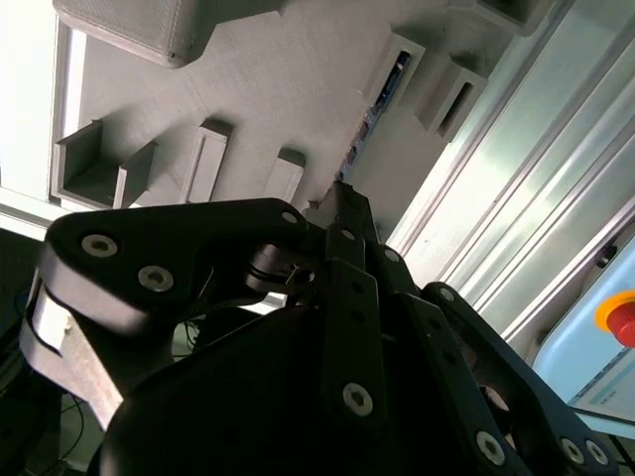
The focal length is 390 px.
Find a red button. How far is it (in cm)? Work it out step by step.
Location: (620, 321)
Endpoints: (620, 305), (620, 342)
Apparent size = 342 − 305 = 37 px
Real size ≈ 2.3 cm
Depth = focal length × real size ÷ apparent size = 390 × 2.3 ÷ 37 = 24.2 cm
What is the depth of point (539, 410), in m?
0.085
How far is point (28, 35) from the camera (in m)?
0.212
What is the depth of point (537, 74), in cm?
21.6
